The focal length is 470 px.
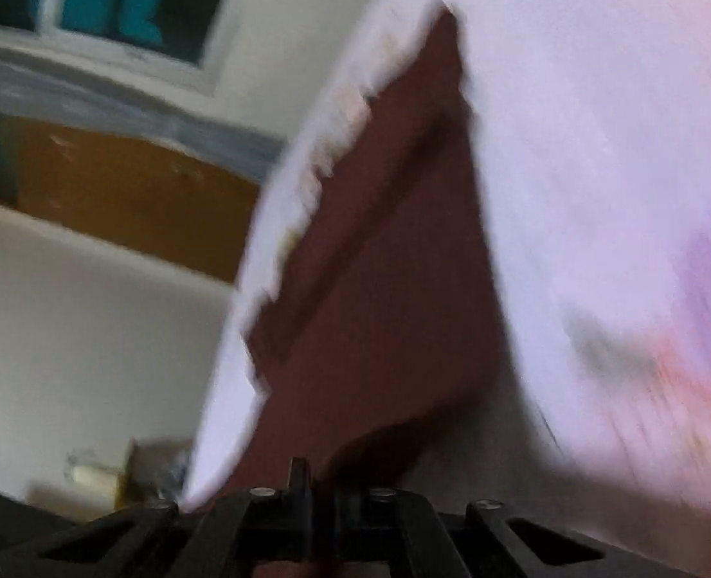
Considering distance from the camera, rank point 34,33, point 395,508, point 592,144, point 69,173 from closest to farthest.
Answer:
point 395,508
point 592,144
point 34,33
point 69,173

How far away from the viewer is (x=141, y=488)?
1903 mm

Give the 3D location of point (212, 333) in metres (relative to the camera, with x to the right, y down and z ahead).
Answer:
(-0.867, 0.260, 2.829)

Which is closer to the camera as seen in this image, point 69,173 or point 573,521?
point 573,521

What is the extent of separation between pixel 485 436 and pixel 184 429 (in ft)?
8.260

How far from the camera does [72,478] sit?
1736mm

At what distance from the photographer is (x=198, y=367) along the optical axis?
2.654 metres

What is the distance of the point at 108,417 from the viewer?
2.215 m

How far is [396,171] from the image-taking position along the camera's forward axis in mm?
376

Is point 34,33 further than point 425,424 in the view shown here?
Yes

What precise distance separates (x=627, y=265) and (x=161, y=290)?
117.17 inches

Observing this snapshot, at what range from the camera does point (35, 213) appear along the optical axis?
2524mm

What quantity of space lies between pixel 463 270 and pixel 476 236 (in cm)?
1.9

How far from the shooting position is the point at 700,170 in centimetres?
11.8

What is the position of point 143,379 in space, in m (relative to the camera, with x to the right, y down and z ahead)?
(-1.170, 0.477, 2.439)

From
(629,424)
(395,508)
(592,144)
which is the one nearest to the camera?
(395,508)

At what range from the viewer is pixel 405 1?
634 millimetres

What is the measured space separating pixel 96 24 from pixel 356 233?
2.211 m

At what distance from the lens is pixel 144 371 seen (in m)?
2.471

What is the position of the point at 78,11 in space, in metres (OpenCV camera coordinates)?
(-1.252, -1.386, 1.727)

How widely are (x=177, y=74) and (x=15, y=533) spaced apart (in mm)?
2181

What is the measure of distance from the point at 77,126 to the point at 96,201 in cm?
63.3

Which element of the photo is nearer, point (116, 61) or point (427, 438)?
point (427, 438)
